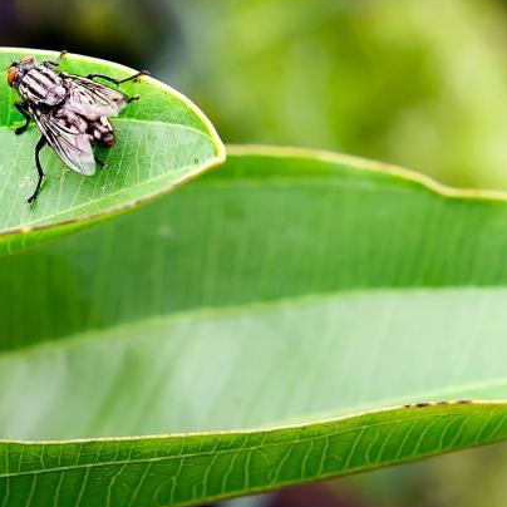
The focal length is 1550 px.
- Range to the fly?
- Looks like 14.0 centimetres.
